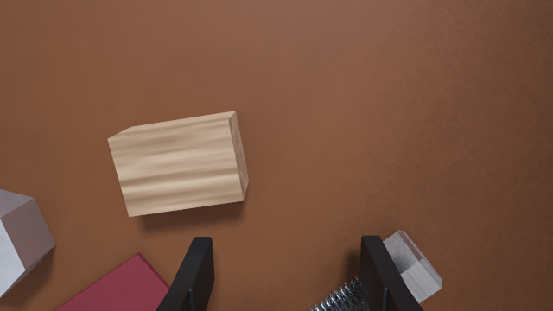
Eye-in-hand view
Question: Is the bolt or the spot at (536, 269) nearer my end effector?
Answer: The bolt.

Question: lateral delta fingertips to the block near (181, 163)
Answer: 1.4 in to the left.

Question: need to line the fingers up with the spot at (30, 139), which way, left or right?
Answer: Left.

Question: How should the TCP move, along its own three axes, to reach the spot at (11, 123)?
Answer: 4.3 in to the left; 1.9 in up; 0.8 in forward.

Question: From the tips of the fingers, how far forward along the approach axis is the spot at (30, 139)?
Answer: Roughly 0.8 in.

